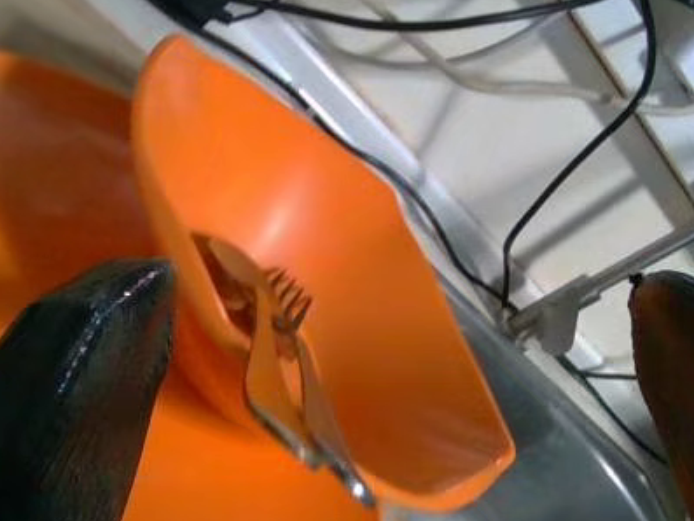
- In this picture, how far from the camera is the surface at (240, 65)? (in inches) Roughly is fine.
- Roughly 19 inches
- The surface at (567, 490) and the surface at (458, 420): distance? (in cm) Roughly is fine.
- Roughly 48 centimetres
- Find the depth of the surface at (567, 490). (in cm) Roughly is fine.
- Roughly 73 centimetres
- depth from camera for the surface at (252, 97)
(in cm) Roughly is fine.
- Roughly 30 centimetres
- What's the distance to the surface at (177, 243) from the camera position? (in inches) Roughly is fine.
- Roughly 7 inches
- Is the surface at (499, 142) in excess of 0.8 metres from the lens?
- Nope
